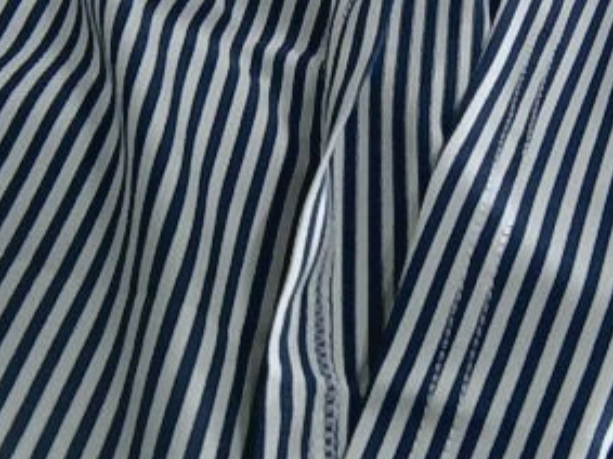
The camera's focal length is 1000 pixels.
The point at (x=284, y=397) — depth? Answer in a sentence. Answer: It's about 8.3 inches away.
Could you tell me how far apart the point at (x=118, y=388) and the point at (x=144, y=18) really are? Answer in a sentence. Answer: The distance is about 3.8 inches.
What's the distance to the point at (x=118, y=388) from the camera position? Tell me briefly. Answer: 8.4 inches, roughly.
